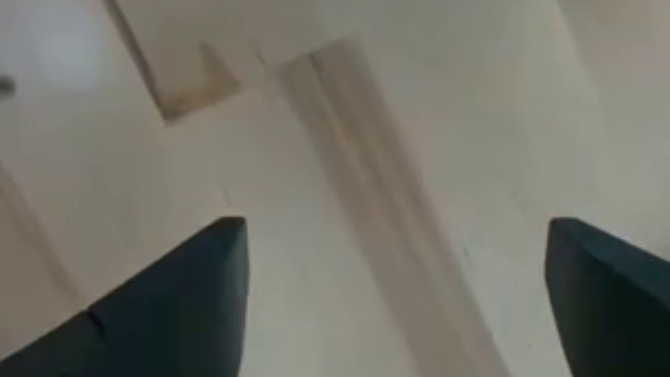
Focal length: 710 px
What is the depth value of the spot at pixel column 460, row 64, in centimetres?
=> 15.5 centimetres.
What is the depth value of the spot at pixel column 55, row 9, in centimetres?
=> 14.1 centimetres.
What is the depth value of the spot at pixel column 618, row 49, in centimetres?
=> 15.9 centimetres.
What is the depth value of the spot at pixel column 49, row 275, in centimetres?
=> 15.3 centimetres.
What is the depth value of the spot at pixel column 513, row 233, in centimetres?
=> 16.6 centimetres.
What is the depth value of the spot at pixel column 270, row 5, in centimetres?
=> 14.6 centimetres.
